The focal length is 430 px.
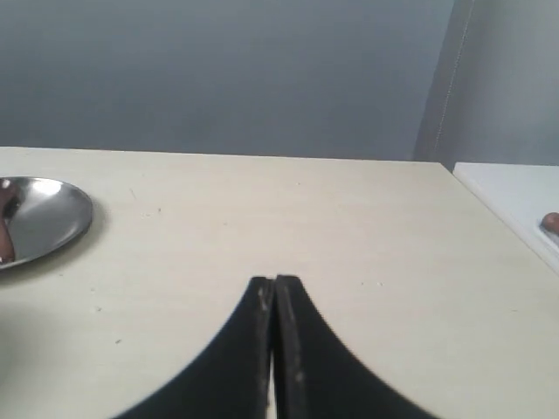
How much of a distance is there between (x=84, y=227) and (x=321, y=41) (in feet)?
2.022

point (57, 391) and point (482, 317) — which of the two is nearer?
point (57, 391)

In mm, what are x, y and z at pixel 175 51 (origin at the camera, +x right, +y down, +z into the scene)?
(-200, -276, 847)

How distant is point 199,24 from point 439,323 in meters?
0.687

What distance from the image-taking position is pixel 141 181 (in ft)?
1.920

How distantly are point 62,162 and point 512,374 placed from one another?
1.939ft

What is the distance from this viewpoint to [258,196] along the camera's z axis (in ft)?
1.877

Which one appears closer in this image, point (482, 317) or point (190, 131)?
point (482, 317)

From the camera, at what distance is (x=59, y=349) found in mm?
335

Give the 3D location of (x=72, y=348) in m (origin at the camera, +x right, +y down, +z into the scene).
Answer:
(-0.159, 0.121, 0.336)

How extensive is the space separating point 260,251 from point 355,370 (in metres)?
0.396

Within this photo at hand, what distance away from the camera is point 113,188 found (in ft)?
1.839

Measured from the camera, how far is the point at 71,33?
806mm

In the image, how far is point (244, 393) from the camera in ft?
0.212

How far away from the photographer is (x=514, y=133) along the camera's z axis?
952 mm

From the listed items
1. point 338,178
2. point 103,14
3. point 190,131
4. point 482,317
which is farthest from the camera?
point 190,131

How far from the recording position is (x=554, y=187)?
2.114 feet

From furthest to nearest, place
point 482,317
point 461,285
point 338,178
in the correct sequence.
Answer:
point 338,178 → point 461,285 → point 482,317

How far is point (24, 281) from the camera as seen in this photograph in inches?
15.66

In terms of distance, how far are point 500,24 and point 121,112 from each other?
2.653 ft

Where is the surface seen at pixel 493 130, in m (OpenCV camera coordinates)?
(0.488, -0.139, 0.986)

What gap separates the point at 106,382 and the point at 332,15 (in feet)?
2.509

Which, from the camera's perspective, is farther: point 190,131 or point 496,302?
point 190,131
